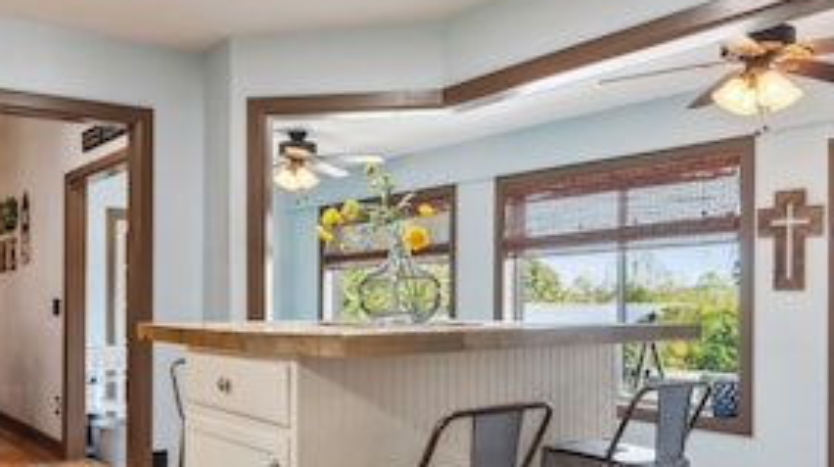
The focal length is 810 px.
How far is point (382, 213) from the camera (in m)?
2.605
